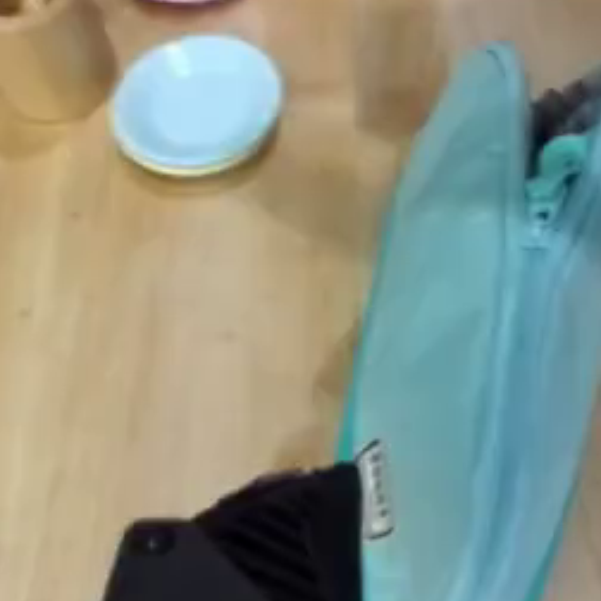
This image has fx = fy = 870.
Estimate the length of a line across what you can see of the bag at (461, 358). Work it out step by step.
Real span ~ 8.6 cm
Opposite edges: (361, 336), (594, 389)
Apparent span = sqrt((594 - 361)**2 + (389 - 336)**2) = 239 px
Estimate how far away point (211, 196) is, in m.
0.402
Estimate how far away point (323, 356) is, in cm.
36.6
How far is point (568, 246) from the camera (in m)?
0.277
